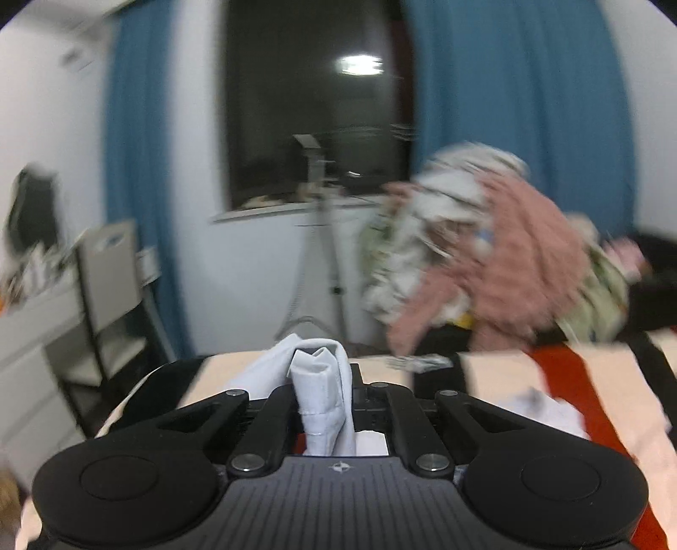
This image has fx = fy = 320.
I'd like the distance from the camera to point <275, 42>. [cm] 126.4 cm
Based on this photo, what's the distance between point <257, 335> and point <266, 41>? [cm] 164.6 cm
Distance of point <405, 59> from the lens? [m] 1.272 m
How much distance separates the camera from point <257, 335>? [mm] 1659 mm
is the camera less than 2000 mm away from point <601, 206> yes
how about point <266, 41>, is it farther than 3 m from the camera no
